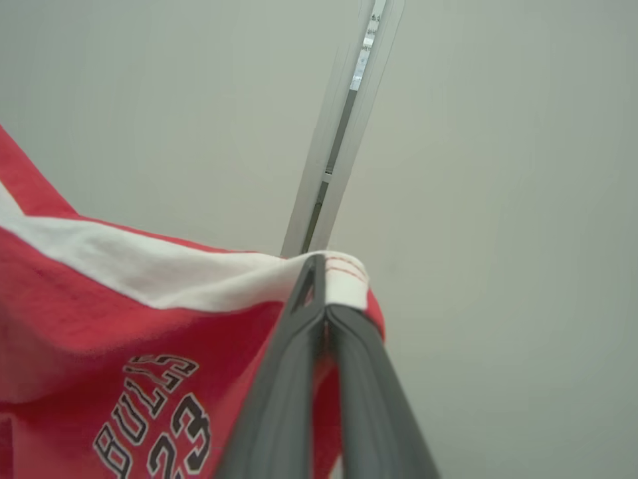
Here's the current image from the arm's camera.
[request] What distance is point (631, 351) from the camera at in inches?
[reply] 21.0 inches
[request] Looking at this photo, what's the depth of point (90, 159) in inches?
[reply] 28.4 inches
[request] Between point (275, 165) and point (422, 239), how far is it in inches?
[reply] 11.9 inches
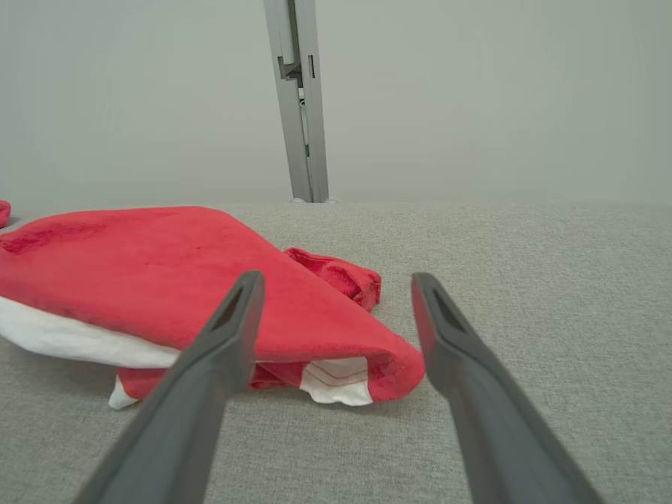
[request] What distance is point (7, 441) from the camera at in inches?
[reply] 7.9 inches
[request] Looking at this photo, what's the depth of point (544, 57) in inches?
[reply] 23.2 inches
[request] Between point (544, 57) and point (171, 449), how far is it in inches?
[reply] 28.5 inches
